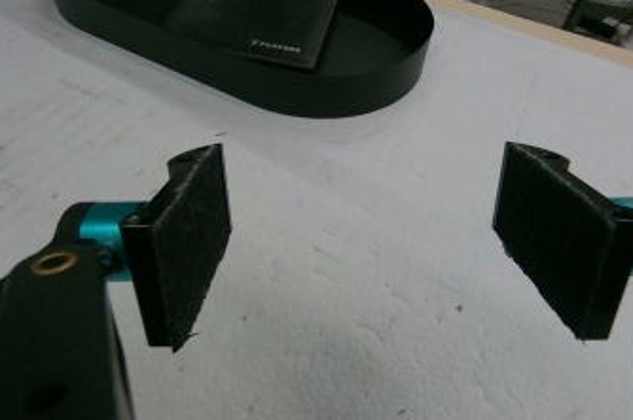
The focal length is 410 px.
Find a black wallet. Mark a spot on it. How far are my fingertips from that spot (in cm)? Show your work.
Where the fingertips would meet: at (361, 216), depth ≈ 11.2 cm
Black wallet: at (258, 17), depth ≈ 28.0 cm
Ahead = object depth - fingertip depth = 28.0 - 11.2 = 16.8 cm
Right of the fingertips ≈ -5.7 cm
Down from the fingertips ≈ -12.6 cm
Distance = √(ahead² + right² + down²) = √(16.8² + (-5.7)² + (-12.6)²) = 21.8 cm
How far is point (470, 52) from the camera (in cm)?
30.3
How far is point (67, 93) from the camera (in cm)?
24.0
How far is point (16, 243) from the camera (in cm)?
17.4
